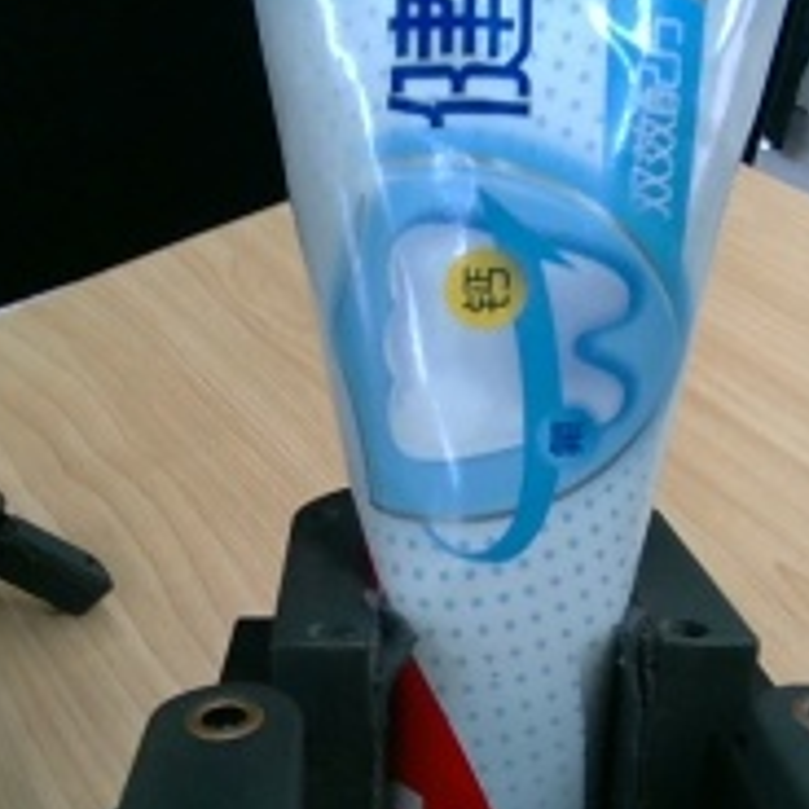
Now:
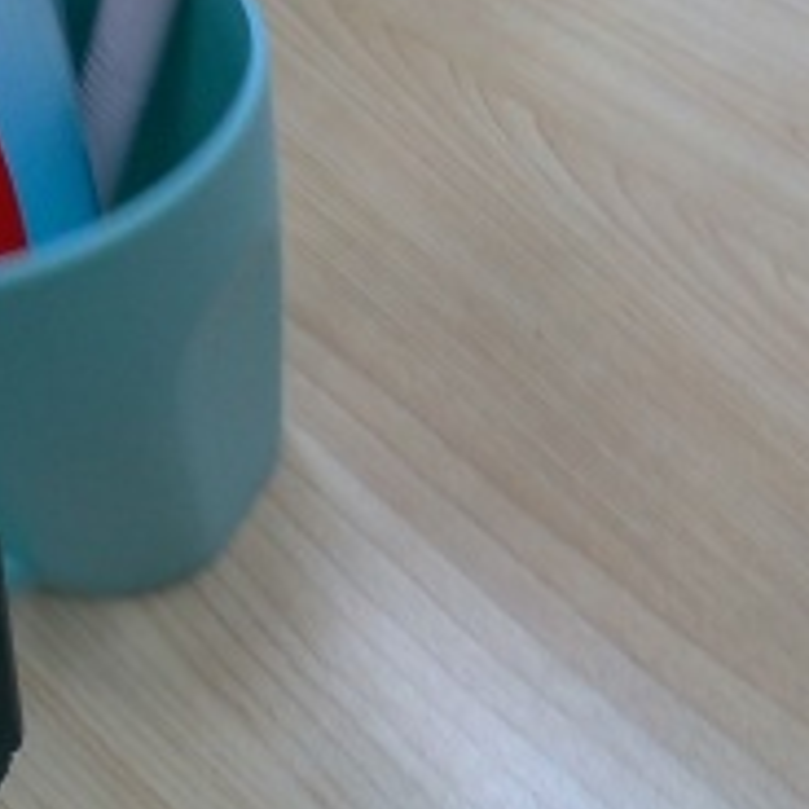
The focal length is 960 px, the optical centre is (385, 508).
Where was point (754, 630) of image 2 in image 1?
out of view
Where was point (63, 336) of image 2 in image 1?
out of view
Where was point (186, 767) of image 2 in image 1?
out of view
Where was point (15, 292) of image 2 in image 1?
out of view
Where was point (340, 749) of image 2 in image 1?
out of view
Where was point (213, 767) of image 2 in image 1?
out of view
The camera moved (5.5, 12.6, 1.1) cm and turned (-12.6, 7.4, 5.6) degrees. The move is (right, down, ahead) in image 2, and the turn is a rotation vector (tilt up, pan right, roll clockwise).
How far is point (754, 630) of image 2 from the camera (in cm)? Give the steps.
Match in image 1: out of view, so can't triangulate
Depth ≈ 19.8 cm
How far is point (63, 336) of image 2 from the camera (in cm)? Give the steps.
Match in image 1: out of view, so can't triangulate
Depth ≈ 13.2 cm
